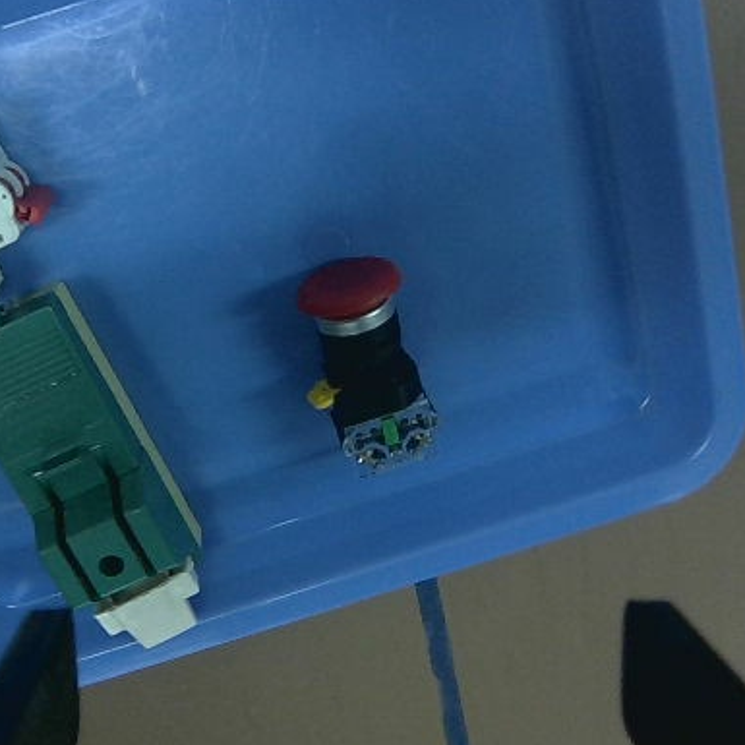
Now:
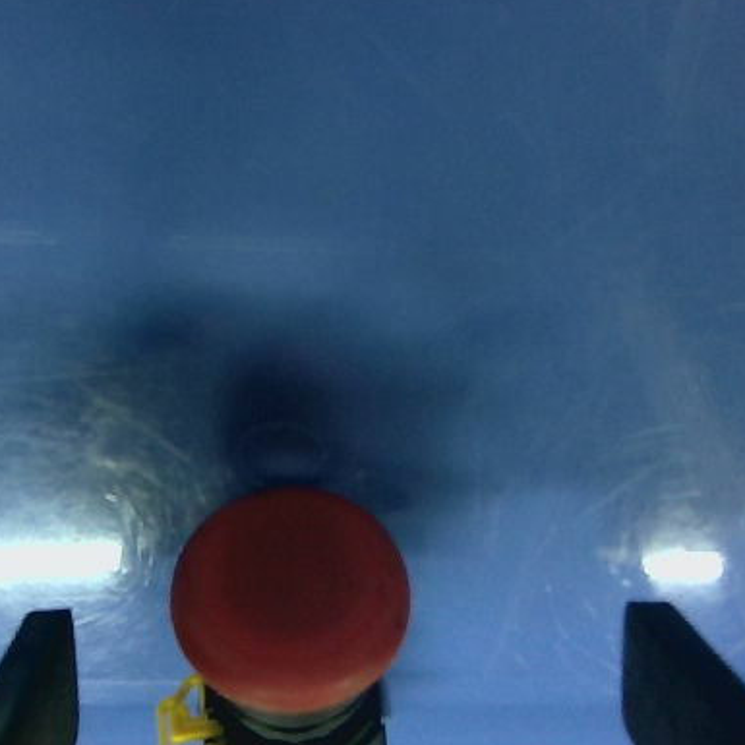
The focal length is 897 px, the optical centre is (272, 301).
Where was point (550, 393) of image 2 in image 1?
[432, 178]
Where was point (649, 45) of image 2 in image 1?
[402, 16]
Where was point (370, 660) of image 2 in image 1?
[388, 287]
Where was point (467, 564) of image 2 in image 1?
[436, 294]
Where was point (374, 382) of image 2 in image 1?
[355, 194]
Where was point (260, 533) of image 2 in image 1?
[327, 271]
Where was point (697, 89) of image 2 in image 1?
[427, 27]
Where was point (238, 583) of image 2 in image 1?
[324, 284]
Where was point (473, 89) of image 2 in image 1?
[348, 50]
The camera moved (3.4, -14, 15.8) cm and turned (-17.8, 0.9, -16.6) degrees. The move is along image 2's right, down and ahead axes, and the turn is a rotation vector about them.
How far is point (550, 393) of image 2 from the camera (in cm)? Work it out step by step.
In image 1: (432, 178)
Lens distortion: small
Without the rotation = (432, 178) rotated by (17.8, -0.9, 16.6) degrees = (504, -68)
Disparity in y = -68 - 393 = -461 px
Pixels from centre = -68 - 301 = -369 px
Depth = (focal length × move down - pixels from centre × move ahead) / disparity = (897 × (-14) - (-369) × 15.8) / (-461) = (-12558 - (-5830.2)) / (-461) = -6727.8 / (-461) = 14.6 cm
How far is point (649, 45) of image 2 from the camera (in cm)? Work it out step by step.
In image 1: (402, 16)
Lens distortion: small
Without the rotation = (402, 16) rotated by (17.8, -0.9, 16.6) degrees = (539, -272)
Disparity in y = -272 - 45 = -317 px
Pixels from centre = -272 - 301 = -573 px
Depth = (focal length × move down - pixels from centre × move ahead) / disparity = (897 × (-14) - (-573) × 15.8) / (-317) = (-12558 - (-9053.4)) / (-317) = -3504.6 / (-317) = 11.1 cm
